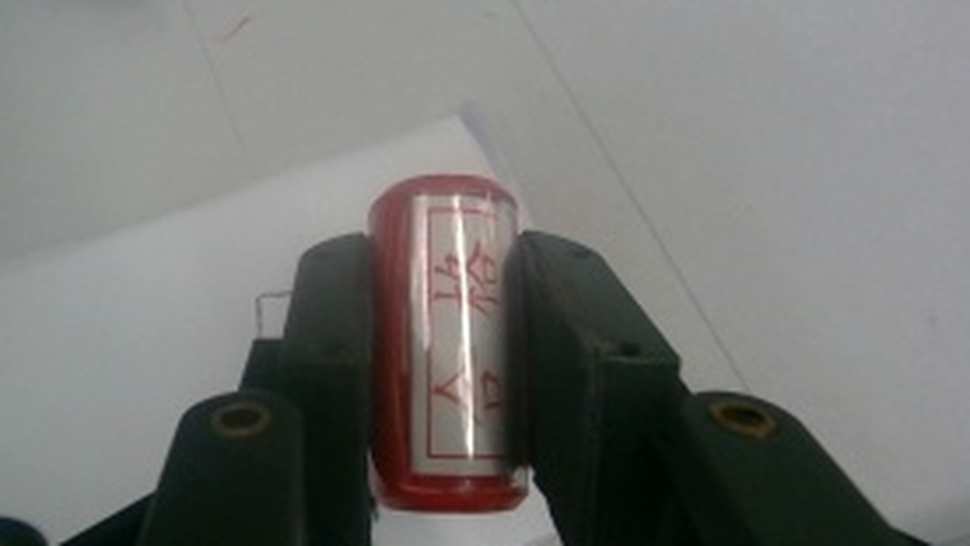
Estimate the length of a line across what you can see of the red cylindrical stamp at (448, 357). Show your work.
Actual size ≈ 4.4 cm
Edges: (448, 176), (448, 509)
Size in pixels = 509 - 176 = 333 px
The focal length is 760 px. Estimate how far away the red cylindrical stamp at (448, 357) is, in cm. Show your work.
Depth = focal length * actual size / size in pixels = 760 * 4.4 / 333 = 10.0 cm
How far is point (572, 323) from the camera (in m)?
0.082
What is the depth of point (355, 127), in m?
0.210
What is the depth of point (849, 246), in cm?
19.6
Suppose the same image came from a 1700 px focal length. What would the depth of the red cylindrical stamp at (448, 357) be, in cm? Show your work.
Depth = focal length * actual size / size in pixels = 1700 * 4.4 / 333 = 22.5 cm
